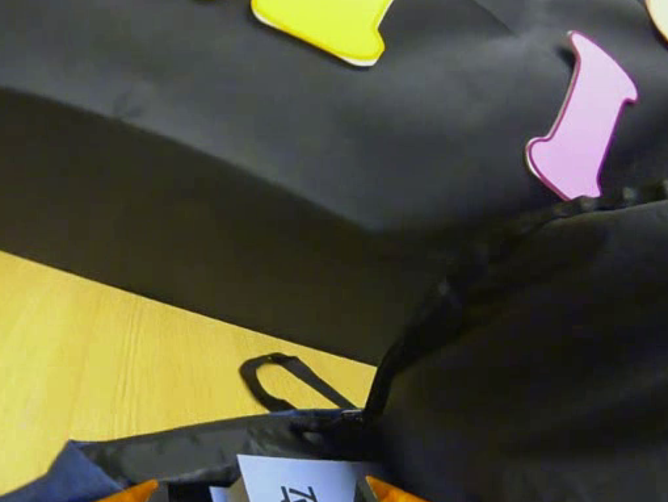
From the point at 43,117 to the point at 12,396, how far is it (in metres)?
0.269

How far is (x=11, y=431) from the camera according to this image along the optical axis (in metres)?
0.167

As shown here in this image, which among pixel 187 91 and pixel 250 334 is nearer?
pixel 187 91

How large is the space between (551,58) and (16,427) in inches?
26.48

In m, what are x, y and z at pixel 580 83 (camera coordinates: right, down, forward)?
(0.332, -0.266, 0.440)

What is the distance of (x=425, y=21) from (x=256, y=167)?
266mm

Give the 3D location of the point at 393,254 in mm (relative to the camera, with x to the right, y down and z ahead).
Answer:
(68, 3, 477)

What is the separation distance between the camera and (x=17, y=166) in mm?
295

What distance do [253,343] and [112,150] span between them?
0.901ft

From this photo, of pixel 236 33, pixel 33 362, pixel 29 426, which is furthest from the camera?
pixel 236 33

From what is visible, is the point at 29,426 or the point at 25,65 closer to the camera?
the point at 29,426

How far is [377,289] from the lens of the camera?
1.613ft

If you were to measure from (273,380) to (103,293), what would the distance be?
0.200m

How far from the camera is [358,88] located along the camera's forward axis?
0.395m

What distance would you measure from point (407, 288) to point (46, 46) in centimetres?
49.1

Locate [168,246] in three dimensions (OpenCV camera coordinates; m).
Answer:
(-0.163, -0.009, 0.390)

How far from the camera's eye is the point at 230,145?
371mm

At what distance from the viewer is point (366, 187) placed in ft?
1.432

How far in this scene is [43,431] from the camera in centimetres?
18.3

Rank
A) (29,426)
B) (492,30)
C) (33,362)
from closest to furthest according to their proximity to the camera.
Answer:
(29,426) → (33,362) → (492,30)

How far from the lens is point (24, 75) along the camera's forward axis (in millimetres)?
265

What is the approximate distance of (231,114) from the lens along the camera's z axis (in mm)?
361

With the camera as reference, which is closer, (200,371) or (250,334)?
(200,371)
